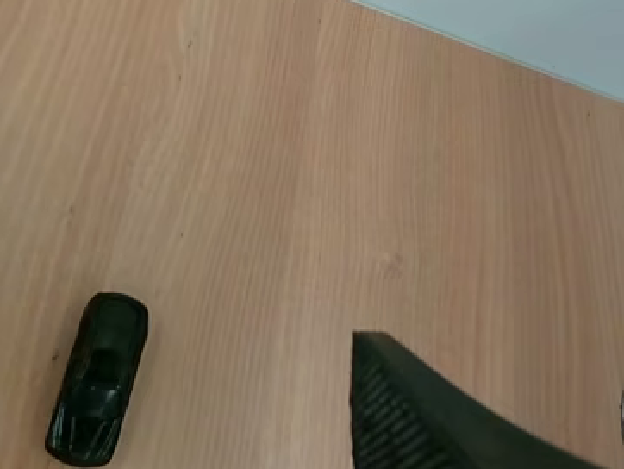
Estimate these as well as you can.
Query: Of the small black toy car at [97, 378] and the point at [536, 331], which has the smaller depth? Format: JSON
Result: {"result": "small black toy car at [97, 378]"}
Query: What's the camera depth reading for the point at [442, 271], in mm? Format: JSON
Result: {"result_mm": 369}
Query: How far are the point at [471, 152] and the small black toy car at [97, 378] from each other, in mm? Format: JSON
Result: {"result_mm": 254}
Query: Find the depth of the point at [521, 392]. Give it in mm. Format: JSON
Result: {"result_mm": 364}
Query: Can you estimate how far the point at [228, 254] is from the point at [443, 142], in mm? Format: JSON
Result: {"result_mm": 155}
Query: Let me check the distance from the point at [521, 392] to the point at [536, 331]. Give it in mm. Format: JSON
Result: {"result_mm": 36}
